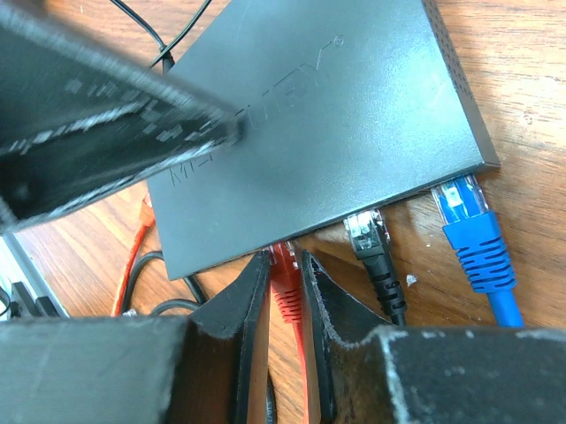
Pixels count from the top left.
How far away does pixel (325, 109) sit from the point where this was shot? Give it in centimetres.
Its depth is about 11.6 centimetres.

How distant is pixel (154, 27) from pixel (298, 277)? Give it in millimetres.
Straight line: 191 millimetres.

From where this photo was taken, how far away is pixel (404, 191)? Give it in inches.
Roughly 4.0 inches.

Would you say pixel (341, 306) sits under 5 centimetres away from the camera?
no

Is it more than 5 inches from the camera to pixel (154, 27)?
yes

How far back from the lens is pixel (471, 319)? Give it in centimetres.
Approximately 11.7 centimetres.

